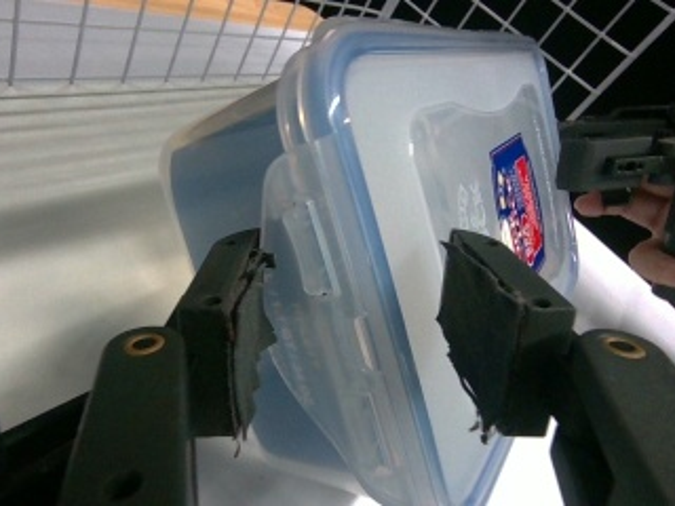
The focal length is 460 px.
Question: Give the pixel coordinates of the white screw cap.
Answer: not visible

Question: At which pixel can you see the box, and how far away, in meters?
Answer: (393,159), 0.103 m

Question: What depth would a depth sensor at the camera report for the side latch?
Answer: 0.091 m

